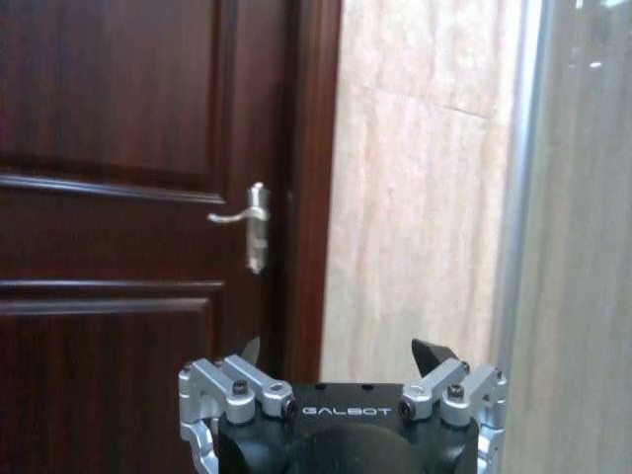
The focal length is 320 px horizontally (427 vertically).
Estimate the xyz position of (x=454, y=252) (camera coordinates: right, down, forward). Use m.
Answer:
(0.324, 0.022, 0.777)

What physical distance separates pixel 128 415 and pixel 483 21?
103.1 centimetres

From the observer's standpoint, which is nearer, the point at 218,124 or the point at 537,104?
the point at 218,124

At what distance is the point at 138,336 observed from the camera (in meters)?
0.636

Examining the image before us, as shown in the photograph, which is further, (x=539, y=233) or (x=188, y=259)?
(x=539, y=233)

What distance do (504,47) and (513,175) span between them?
0.240 m

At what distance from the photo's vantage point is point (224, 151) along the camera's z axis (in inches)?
26.55

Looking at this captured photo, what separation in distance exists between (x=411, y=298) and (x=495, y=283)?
25.6 cm

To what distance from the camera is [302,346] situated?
0.640 meters

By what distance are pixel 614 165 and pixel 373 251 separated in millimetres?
647

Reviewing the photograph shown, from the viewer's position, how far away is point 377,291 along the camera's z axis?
2.327ft

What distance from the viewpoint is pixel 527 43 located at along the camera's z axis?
2.631 feet

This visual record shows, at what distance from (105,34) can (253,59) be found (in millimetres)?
271

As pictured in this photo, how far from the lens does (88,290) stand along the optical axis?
1.964ft

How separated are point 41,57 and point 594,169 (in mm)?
1211

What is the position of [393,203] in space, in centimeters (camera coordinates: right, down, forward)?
(16.1, -6.1, 71.3)

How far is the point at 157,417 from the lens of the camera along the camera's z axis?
65.9 cm

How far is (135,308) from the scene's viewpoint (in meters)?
0.629

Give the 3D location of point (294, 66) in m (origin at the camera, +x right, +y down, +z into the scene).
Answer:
(-0.055, -0.271, 0.668)

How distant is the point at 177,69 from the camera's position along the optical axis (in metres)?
0.635
